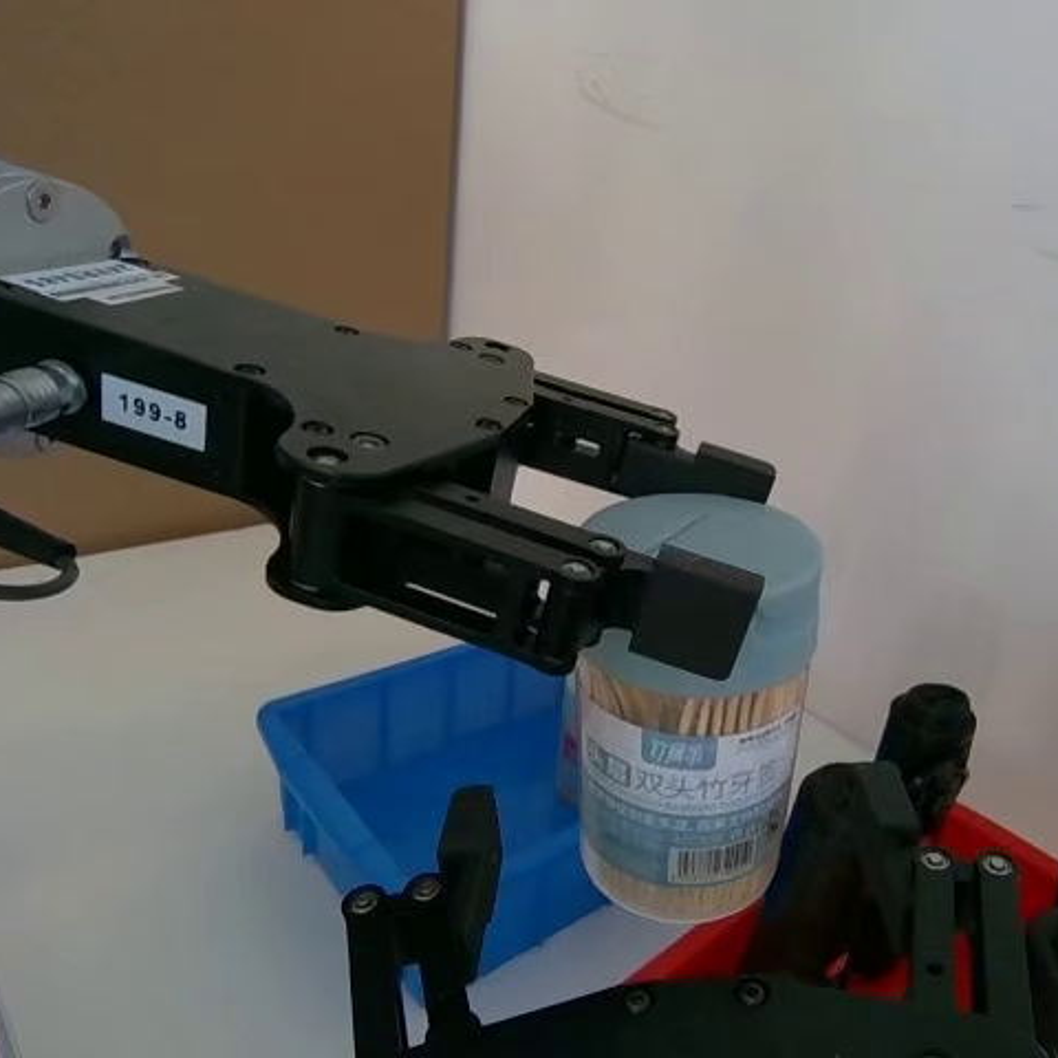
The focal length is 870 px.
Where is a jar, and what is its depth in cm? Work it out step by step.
Location: (686, 754)
Opposite edges: (580, 702), (800, 715)
Size in pixels = sqrt((800 - 580)^2 + (715 - 702)^2) = 220 px
True size: about 4.3 cm
Distance = focal length * true size / size in pixels = 870 * 4.3 / 220 = 17.0 cm
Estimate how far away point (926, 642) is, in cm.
57.8
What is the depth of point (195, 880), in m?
0.444
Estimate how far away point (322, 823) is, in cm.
39.6
